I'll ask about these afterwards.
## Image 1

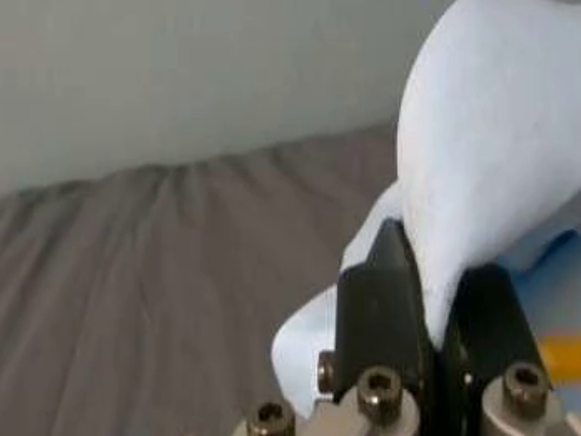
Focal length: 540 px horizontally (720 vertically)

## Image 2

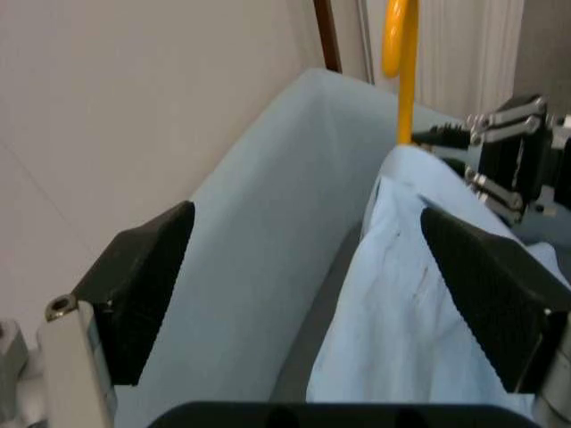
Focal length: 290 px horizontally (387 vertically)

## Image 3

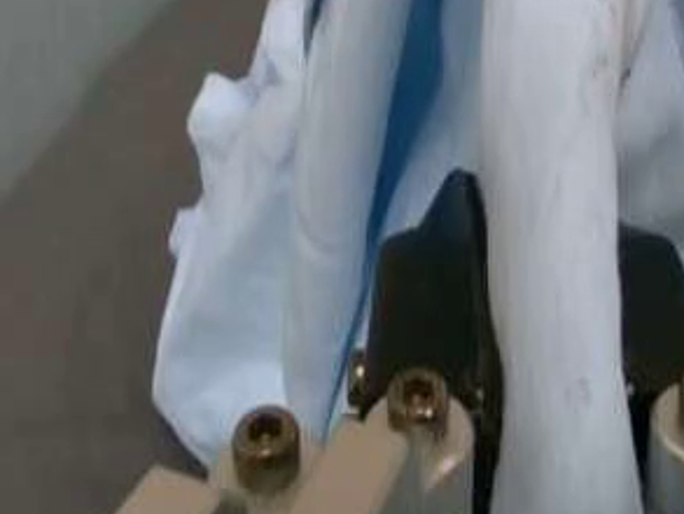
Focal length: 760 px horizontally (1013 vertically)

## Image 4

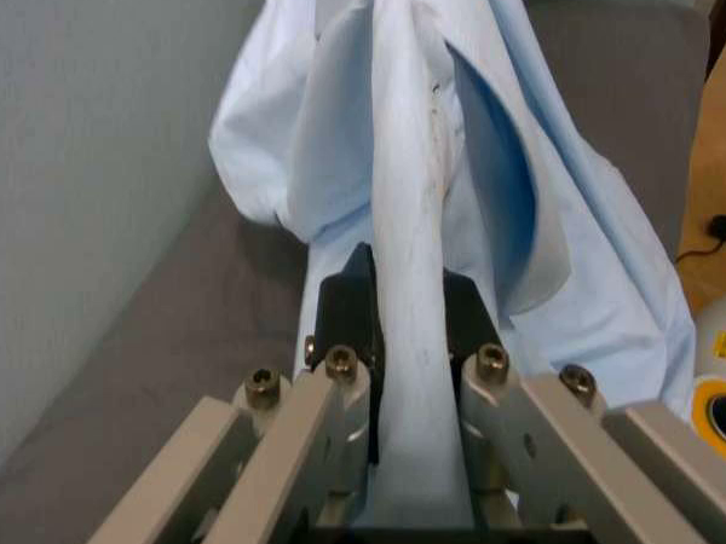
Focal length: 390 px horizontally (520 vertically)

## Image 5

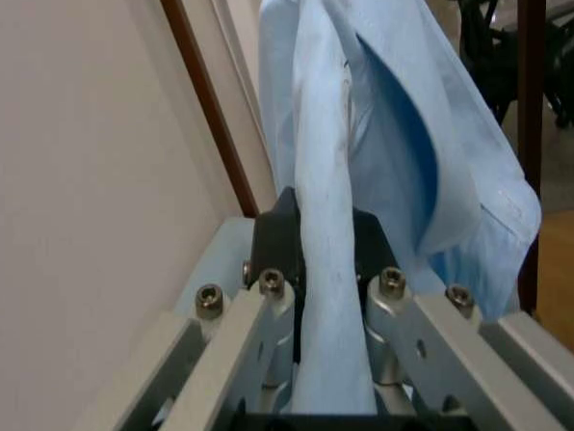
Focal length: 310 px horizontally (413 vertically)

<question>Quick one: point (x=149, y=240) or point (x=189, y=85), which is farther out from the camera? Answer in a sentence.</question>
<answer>My answer is point (x=189, y=85).</answer>
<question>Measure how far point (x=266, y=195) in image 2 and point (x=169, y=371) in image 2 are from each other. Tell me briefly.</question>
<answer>Straight line: 0.330 meters.</answer>
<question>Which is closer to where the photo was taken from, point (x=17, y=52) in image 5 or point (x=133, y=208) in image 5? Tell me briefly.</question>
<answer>point (x=17, y=52) in image 5</answer>
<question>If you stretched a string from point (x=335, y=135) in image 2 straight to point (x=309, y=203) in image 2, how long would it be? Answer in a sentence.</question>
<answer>It's about 0.167 meters.</answer>
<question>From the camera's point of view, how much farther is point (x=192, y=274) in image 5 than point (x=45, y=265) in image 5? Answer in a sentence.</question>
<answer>Point (x=192, y=274) in image 5 is farther by 0.303 meters.</answer>
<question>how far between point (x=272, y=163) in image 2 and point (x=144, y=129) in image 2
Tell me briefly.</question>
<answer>Roughly 0.279 meters.</answer>
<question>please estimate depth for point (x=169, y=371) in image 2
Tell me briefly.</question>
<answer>Estimated at 0.517 meters.</answer>
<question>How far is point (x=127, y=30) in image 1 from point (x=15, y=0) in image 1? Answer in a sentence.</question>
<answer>That's roughly 0.101 meters.</answer>
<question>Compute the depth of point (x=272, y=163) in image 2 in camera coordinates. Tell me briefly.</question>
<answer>Roughly 0.679 meters from the viewpoint.</answer>
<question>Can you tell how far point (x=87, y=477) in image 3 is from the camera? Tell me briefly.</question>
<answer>Looks like 0.450 meters.</answer>
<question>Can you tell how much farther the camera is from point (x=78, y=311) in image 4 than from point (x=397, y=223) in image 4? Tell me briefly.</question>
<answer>About 0.375 meters.</answer>
